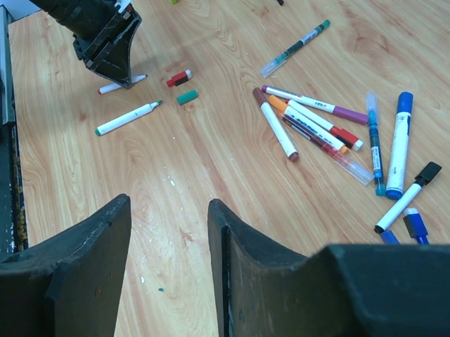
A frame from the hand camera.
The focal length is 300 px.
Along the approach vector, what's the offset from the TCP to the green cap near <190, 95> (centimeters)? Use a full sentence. The along-axis distance from the fingertips to the green cap near <190, 95> works out to 29.0 cm.
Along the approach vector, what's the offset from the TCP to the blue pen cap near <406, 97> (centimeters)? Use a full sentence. The along-axis distance from the fingertips to the blue pen cap near <406, 97> works out to 22.2 cm.
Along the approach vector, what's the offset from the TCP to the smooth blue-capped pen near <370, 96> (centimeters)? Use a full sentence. The along-axis distance from the fingertips to the smooth blue-capped pen near <370, 96> works out to 24.2 cm.
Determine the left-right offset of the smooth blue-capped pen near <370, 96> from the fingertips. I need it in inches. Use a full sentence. The lateral shift required before the jaws line up with the smooth blue-capped pen near <370, 96> is 10.1 in to the right.
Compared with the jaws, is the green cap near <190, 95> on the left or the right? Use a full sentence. In the photo, the green cap near <190, 95> is found to the right of the gripper.
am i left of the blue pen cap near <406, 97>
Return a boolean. True
